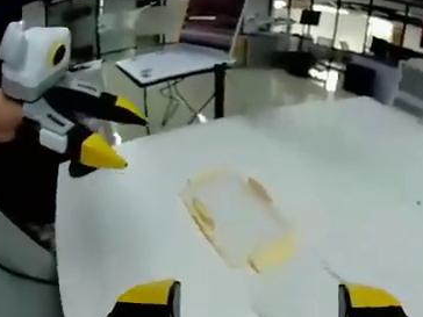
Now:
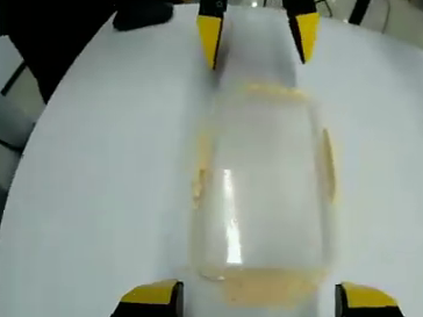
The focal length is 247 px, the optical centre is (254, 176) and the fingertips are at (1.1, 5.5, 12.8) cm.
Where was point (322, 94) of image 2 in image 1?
[233, 166]
